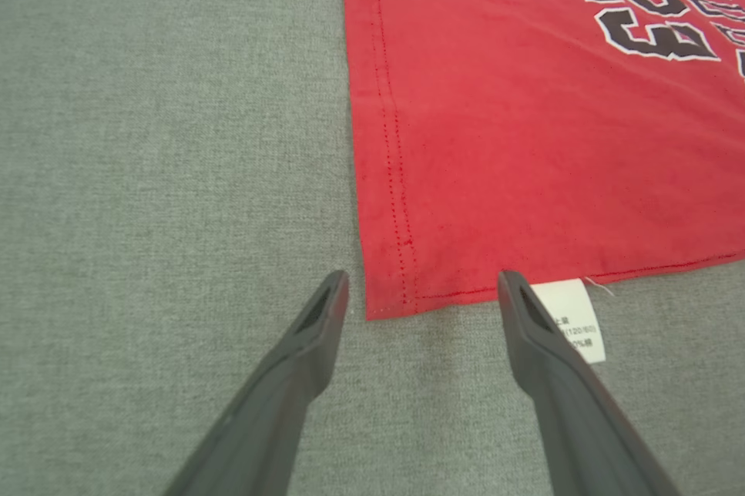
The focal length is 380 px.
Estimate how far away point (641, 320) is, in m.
0.146
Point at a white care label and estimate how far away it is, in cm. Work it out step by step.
Position in the image: (578, 326)
Edge pixels: (555, 282), (606, 355)
Span in pixels = sqrt((606 - 555)**2 + (355 - 282)**2) = 89 px
Actual span ~ 3.3 cm
Distance from the camera = focal length * actual span / span in pixels = 380 * 3.3 / 89 = 14.1 cm
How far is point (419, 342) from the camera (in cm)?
12.9
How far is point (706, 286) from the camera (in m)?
0.155
